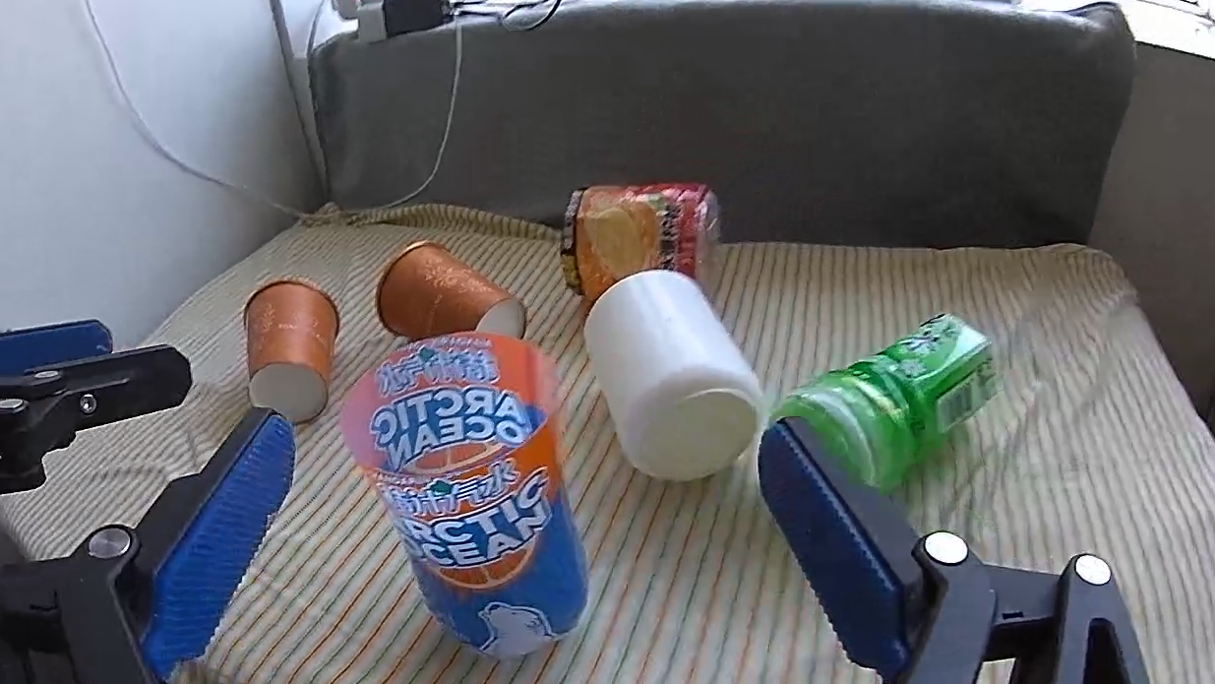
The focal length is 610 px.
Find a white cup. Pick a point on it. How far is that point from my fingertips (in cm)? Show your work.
Where the fingertips would meet: at (526, 419), depth: about 12.9 cm
White cup: at (671, 388), depth: about 24.5 cm
Forward = object depth - fingertip depth = 24.5 - 12.9 = 11.6 cm
Right of the fingertips: about 6.2 cm
Down from the fingertips: about 2.1 cm
Distance = sqrt(forward^2 + right^2 + down^2) = sqrt(11.6^2 + 6.2^2 + 2.1^2) = 13.3 cm
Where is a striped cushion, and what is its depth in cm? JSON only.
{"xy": [814, 663], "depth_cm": 16.7}
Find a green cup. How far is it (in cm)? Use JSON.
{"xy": [892, 398], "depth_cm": 21.0}
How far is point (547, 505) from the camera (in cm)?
17.2
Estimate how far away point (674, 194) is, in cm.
37.6
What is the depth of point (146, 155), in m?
0.520
